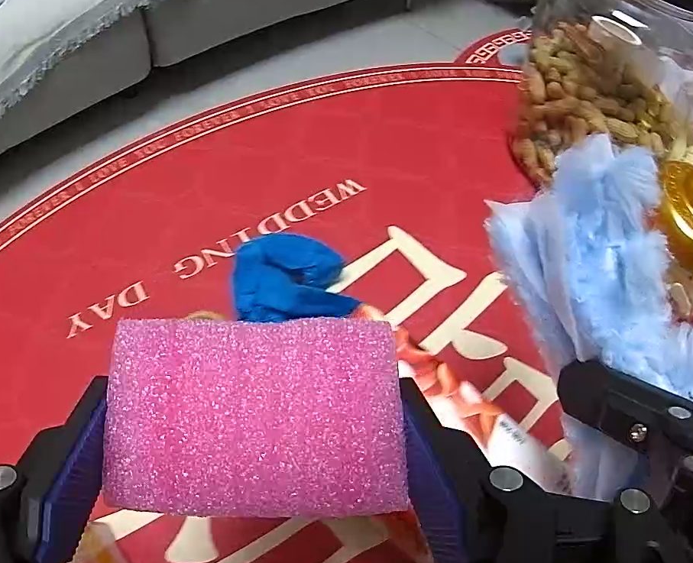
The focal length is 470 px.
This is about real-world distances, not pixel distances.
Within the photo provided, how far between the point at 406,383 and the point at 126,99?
1251 mm

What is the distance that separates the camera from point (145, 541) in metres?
0.221

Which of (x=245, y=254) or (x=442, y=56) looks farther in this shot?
(x=442, y=56)

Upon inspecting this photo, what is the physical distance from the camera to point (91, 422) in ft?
0.280

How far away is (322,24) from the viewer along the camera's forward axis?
1295 millimetres

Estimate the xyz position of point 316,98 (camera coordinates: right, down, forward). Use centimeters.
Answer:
(-2.5, -17.8, 43.4)

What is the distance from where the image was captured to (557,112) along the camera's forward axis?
0.330 metres

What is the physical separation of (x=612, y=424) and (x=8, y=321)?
0.374m

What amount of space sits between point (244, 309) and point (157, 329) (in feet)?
0.600

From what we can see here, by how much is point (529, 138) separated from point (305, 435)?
349 mm

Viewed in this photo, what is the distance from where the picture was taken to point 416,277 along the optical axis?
32.6 centimetres

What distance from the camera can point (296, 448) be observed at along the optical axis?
97 millimetres

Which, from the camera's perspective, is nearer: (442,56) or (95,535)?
(95,535)

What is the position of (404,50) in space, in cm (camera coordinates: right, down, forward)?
(19.1, -65.6, 124.1)

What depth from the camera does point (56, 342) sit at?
0.284m

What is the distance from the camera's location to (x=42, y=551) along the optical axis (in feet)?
0.181

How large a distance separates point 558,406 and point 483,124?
0.268 meters

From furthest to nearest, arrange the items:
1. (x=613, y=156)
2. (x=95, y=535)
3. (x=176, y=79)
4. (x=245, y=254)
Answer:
(x=176, y=79) → (x=245, y=254) → (x=95, y=535) → (x=613, y=156)

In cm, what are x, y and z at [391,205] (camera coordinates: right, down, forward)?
(3.6, -5.8, 36.1)

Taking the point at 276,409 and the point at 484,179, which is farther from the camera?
the point at 484,179

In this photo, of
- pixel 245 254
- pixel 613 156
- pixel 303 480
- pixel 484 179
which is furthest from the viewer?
pixel 484 179

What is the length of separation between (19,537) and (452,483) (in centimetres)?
7.6

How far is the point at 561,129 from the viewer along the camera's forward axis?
337mm
